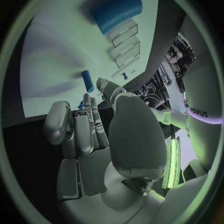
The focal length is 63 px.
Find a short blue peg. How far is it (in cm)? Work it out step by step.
Position in the image: (88, 80)
Opposite edges: (84, 70), (91, 92)
Size in the image = √((91 − 84)² + (92 − 70)²) = 23 px
True size ≈ 4.5 cm
Distance = focal length × true size ÷ size in the image = 63 × 4.5 ÷ 23 = 12.3 cm
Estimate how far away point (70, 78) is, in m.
0.123
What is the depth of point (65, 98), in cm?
16.9
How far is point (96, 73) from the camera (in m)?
0.160
